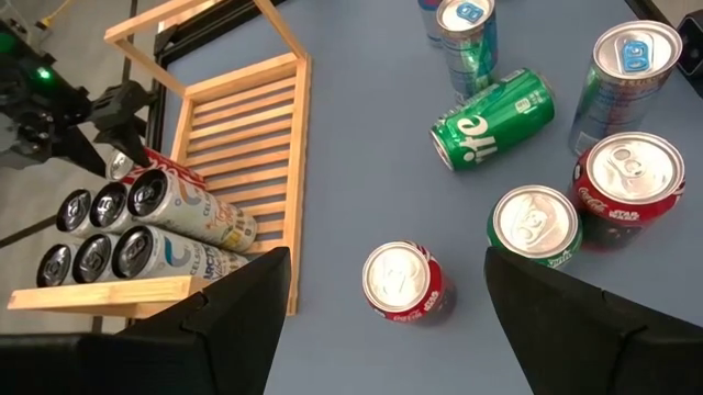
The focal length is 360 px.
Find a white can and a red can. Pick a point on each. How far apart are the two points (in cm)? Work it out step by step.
White can: pixel (169, 204), depth ≈ 36.2 cm
Red can: pixel (628, 184), depth ≈ 24.3 cm
Gap in the image plane ≈ 37.9 cm
Depth gap = 36.2 - 24.3 = 11.9 cm
Total distance = √(gap in the image plane² + depth gap²) = √(37.9² + 11.9²) = 39.7 cm
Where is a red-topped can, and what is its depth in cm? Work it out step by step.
Pixel: (409, 289)
Opposite edges: (409, 241), (409, 322)
Apparent size = 322 - 241 = 81 px
True size ≈ 6.2 cm
Depth = focal length × true size / apparent size = 360 × 6.2 / 81 = 27.6 cm
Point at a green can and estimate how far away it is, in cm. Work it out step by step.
Pixel: (509, 111)
Opposite edges: (477, 93), (510, 148)
Apparent size = √((510 - 477)² + (148 - 93)²) = 64 px
True size ≈ 6.7 cm
Depth = focal length × true size / apparent size = 360 × 6.7 / 64 = 37.7 cm
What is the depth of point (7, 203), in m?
2.142
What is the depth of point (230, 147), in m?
0.574
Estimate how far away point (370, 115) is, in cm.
49.6
